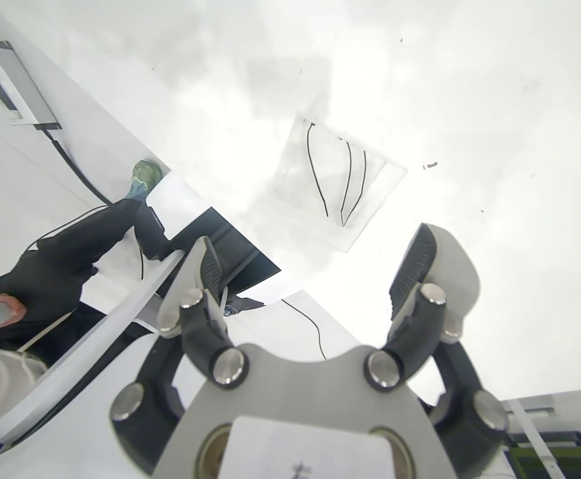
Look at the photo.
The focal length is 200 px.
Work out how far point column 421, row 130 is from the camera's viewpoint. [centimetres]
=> 17
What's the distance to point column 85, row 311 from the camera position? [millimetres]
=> 795
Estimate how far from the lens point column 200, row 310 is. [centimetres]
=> 7
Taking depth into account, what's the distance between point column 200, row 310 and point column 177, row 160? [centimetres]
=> 19
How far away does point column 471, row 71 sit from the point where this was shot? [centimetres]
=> 15
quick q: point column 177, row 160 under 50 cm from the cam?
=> yes
